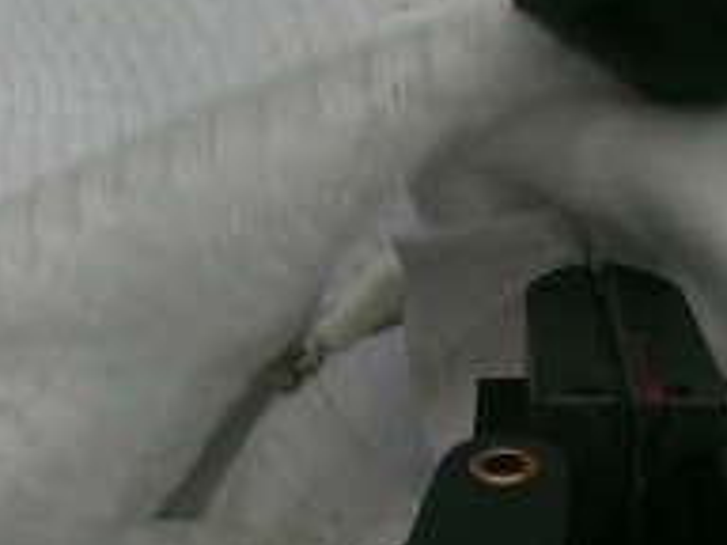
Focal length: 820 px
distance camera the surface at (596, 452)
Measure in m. The surface at (596, 452) is at a depth of 0.068 metres.
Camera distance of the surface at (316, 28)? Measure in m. The range from the camera to the surface at (316, 28) is 0.220 metres.
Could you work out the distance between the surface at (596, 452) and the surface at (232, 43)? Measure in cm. The 3D distance between the surface at (596, 452) and the surface at (232, 43) comes to 17.8 centimetres.
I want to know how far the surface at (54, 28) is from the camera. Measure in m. The depth of the surface at (54, 28) is 0.235 metres.
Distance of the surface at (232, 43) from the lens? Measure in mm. Along the camera's viewing axis, the surface at (232, 43) is 222 millimetres out.
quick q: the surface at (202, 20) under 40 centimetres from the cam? yep
